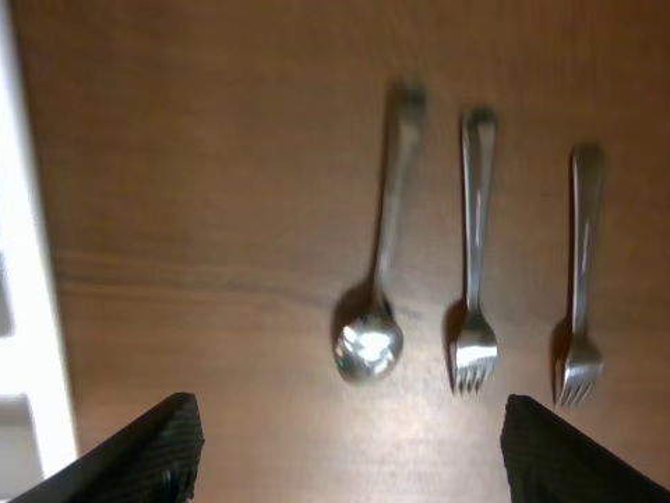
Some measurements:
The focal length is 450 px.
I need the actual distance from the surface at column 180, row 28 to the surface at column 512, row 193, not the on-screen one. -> 19.8 centimeters
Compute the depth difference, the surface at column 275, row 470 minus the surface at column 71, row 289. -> 6.1 centimeters
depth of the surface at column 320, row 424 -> 30.9 centimeters
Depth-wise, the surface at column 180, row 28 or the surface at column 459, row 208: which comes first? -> the surface at column 180, row 28
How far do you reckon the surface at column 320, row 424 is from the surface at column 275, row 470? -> 5.0 centimeters
